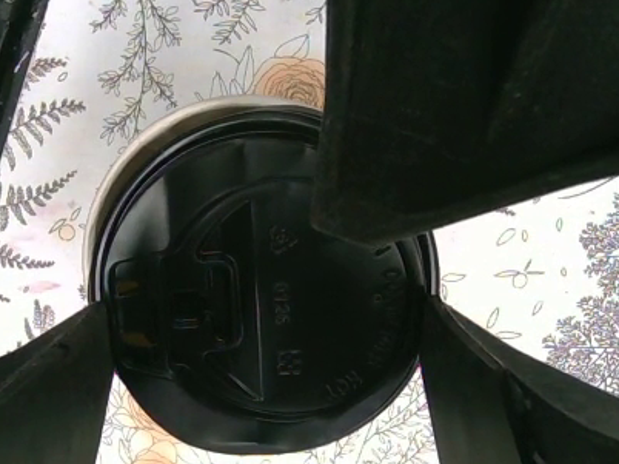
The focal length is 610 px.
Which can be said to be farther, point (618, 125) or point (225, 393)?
point (225, 393)

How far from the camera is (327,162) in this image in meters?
0.096

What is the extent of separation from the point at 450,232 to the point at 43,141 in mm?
183

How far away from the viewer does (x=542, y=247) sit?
27.1 cm

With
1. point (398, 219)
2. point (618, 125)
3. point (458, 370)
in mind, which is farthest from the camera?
point (458, 370)

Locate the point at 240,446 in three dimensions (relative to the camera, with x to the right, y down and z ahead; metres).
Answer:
(-0.017, 0.054, 0.150)

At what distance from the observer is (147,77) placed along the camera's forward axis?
25.6 centimetres

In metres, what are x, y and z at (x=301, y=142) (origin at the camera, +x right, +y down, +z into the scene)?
(-0.002, -0.020, 0.138)

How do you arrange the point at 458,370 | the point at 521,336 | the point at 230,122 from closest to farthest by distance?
the point at 458,370, the point at 230,122, the point at 521,336

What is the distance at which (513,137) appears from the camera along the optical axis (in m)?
0.081

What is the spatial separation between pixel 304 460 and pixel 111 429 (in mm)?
92

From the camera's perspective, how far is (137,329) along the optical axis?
0.467 ft

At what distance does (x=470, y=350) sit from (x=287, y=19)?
18.4 cm

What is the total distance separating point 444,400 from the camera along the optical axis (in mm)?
129

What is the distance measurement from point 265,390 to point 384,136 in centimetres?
8.1

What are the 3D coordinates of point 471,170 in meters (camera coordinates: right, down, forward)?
(0.023, -0.009, 0.087)

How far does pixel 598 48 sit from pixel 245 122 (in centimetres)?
8.4

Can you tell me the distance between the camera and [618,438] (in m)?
0.071

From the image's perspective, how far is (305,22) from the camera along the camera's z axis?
0.254 m

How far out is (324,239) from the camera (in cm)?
14.1

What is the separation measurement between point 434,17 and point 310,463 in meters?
0.250

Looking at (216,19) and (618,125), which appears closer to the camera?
(618,125)

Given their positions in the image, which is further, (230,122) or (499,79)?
(230,122)
